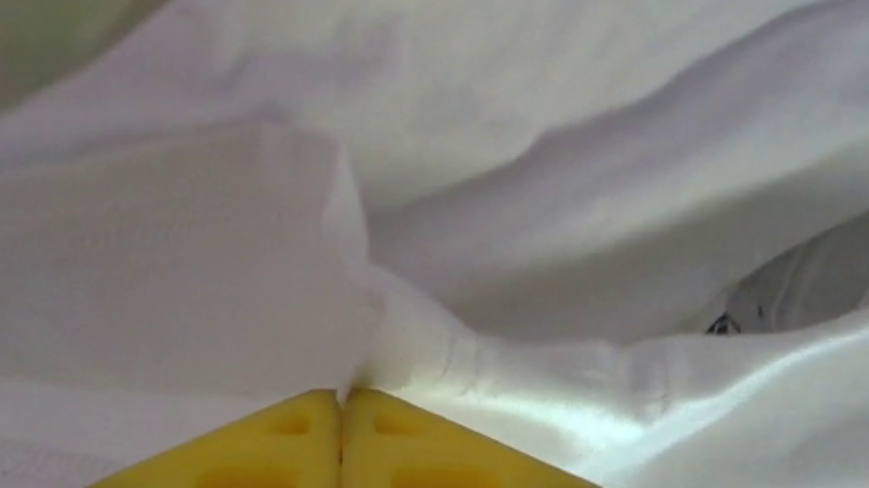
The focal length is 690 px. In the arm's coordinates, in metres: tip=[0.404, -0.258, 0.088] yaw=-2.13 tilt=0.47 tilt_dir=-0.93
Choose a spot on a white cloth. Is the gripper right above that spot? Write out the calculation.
White cloth: pixel (617, 6)
Going straight down, the gripper lands at: (300, 293)
Offset right in the picture ≈ 0.082 m
Offset up in the picture ≈ 0.065 m
Picture right, in the arm's axes = (cos(yaw), sin(yaw)) = (cos(-2.13), sin(-2.13)) = (-0.531, -0.848)
Picture up, in the arm's axes = (-sin(yaw), cos(yaw)) = (0.848, -0.531)
Move = offset right × picture right + offset up × picture up = 0.082 × (-0.531, -0.848) + 0.065 × (0.848, -0.531) = (0.012, -0.104) m
Target = tip + move = (0.404, -0.258) + (0.012, -0.104) = (0.416, -0.362) m
Distance to move = √(0.012² + (-0.104)²) = 0.105 m
Lined up (within 0.02 m)? 0.105 ≥ 0.02, so no
